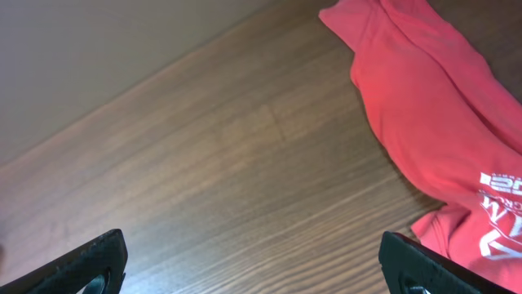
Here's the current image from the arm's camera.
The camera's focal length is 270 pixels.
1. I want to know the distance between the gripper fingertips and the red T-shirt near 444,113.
13.4 in
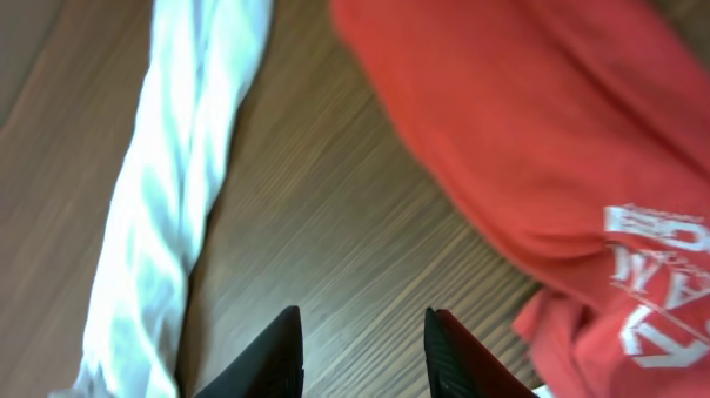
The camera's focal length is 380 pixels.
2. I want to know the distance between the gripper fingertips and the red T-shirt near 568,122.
7.1 in
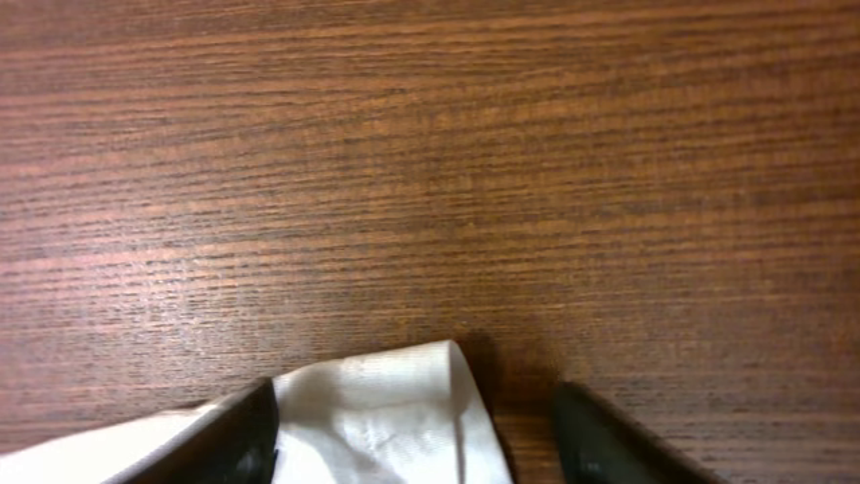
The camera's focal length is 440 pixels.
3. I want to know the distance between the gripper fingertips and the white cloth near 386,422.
0.6 in
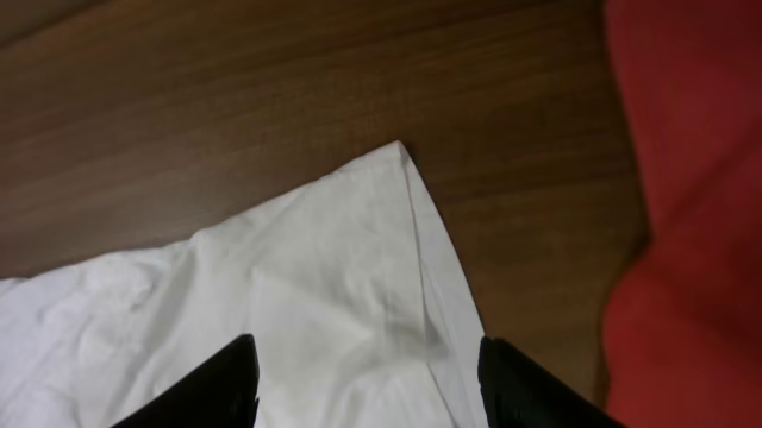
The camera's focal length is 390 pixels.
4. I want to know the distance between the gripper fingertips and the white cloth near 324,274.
7.3 in
